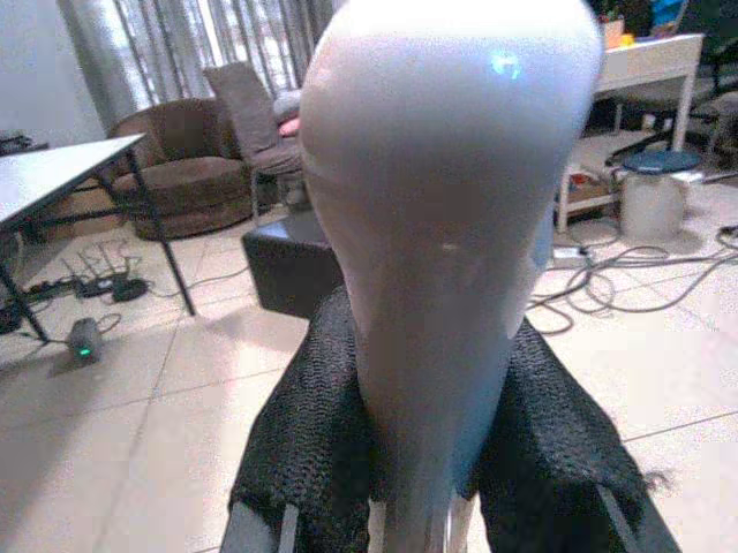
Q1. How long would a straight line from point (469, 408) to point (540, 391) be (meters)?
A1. 0.012 meters

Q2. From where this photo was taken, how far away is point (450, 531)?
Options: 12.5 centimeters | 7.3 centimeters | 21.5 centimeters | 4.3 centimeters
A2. 7.3 centimeters

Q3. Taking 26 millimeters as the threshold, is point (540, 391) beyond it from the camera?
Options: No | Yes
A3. Yes

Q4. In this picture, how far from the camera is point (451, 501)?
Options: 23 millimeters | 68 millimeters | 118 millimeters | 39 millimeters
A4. 68 millimeters

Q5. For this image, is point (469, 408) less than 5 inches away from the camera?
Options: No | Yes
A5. Yes

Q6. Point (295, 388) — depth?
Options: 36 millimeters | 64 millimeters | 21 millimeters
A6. 64 millimeters

